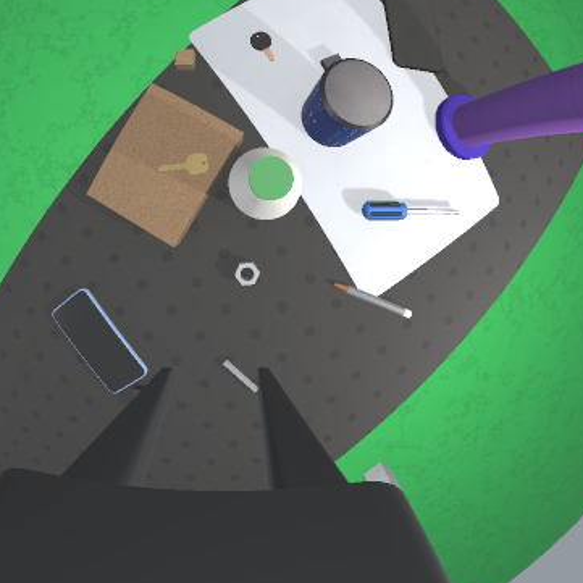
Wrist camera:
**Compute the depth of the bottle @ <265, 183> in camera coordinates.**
roughly 229 millimeters

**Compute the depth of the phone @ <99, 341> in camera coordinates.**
roughly 413 millimeters

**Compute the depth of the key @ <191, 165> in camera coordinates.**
roughly 347 millimeters

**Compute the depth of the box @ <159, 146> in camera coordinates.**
roughly 339 millimeters

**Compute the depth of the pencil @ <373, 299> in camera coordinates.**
roughly 450 millimeters

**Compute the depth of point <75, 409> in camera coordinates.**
roughly 440 millimeters

